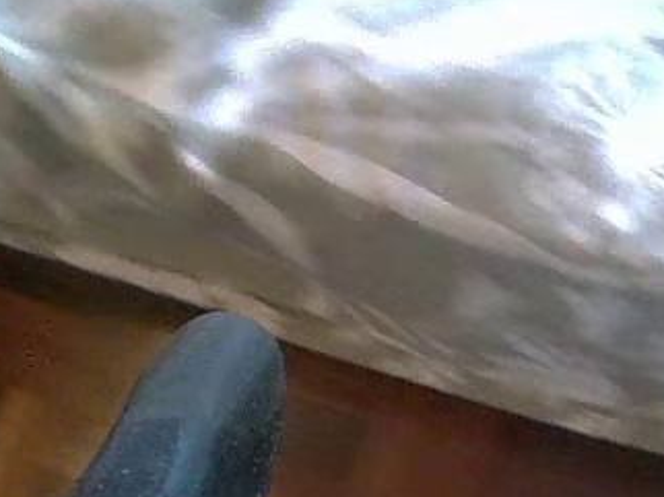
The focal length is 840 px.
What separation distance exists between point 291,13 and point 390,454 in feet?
1.446

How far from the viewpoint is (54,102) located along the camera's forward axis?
346 millimetres

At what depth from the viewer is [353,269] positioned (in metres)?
0.372

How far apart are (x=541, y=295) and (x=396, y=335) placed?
0.365 ft

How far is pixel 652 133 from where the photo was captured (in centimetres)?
28.3

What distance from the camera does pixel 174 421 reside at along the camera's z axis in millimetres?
74

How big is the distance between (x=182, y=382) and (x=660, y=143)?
24.3 centimetres

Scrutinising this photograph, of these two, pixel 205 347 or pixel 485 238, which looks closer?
pixel 205 347

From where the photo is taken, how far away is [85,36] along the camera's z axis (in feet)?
1.085

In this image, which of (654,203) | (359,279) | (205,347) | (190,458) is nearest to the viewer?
(190,458)

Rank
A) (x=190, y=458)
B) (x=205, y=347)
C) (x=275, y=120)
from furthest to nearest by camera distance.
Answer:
(x=275, y=120) → (x=205, y=347) → (x=190, y=458)

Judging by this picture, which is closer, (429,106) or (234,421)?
(234,421)

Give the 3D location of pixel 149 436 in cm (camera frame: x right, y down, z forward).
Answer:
(-1.6, 1.6, 7.2)

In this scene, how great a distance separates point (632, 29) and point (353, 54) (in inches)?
3.89

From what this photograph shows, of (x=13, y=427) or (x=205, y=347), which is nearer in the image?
(x=205, y=347)

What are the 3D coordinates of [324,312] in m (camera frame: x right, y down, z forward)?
(-0.004, 0.034, 0.442)

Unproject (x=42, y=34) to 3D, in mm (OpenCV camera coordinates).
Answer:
(-109, -80, 334)

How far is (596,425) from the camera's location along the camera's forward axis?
0.433 meters

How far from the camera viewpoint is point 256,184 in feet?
1.105

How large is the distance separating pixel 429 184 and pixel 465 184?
0.013 m

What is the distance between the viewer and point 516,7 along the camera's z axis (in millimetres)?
295

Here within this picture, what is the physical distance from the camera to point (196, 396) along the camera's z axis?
0.080 meters

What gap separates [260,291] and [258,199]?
0.119m
